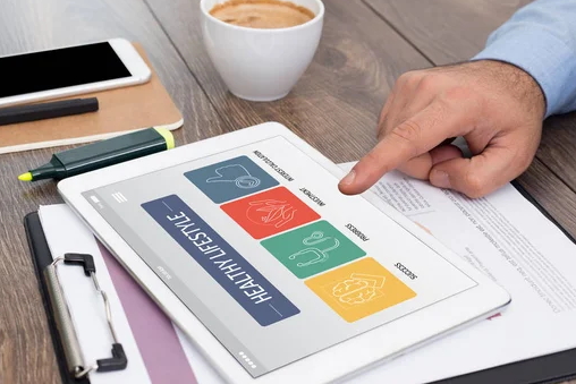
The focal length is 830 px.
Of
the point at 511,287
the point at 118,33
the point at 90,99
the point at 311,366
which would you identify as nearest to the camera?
the point at 311,366

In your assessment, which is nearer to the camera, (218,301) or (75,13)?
(218,301)

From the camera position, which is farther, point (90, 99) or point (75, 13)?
point (75, 13)

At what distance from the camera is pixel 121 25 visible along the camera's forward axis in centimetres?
109

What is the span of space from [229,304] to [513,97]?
16.3 inches

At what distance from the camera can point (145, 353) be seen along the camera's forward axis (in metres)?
0.59

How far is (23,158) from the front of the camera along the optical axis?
815 mm

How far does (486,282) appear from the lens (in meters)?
0.65

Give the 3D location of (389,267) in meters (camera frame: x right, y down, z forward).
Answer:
(0.08, 0.06, 0.66)

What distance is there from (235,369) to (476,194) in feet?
1.12

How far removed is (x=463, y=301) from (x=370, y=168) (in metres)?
0.17

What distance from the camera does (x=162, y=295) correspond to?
2.05 ft

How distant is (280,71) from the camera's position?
92 cm

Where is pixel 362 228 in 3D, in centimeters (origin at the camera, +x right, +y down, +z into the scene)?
(6, 3, 71)

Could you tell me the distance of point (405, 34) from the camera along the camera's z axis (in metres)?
1.12

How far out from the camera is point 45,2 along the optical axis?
1.14 meters

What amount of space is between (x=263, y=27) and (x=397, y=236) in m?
0.34

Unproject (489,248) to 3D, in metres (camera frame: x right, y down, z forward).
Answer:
(0.18, 0.05, 0.73)

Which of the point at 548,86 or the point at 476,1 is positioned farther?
the point at 476,1

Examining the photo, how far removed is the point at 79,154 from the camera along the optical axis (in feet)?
2.58

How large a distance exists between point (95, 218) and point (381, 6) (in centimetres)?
64

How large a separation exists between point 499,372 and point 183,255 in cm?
26

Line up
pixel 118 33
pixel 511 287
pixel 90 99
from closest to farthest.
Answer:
pixel 511 287, pixel 90 99, pixel 118 33
